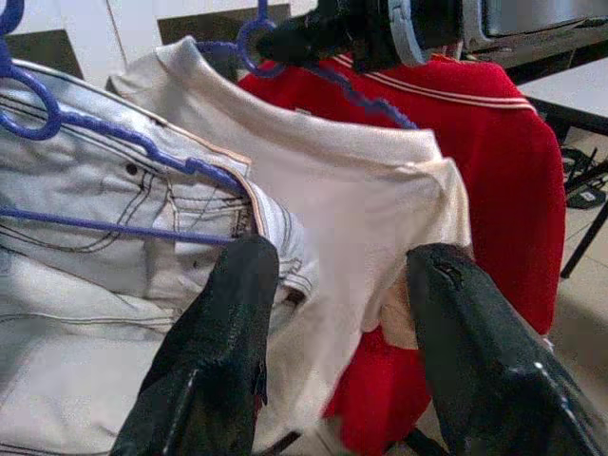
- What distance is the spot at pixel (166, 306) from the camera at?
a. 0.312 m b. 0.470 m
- a
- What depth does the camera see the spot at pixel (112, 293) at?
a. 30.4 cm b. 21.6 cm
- a
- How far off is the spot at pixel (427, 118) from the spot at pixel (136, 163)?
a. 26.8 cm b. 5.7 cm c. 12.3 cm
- a
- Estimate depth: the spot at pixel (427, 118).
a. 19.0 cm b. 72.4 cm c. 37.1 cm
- c
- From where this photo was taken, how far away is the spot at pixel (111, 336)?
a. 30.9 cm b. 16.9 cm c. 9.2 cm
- a
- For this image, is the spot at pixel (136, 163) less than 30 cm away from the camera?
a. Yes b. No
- a
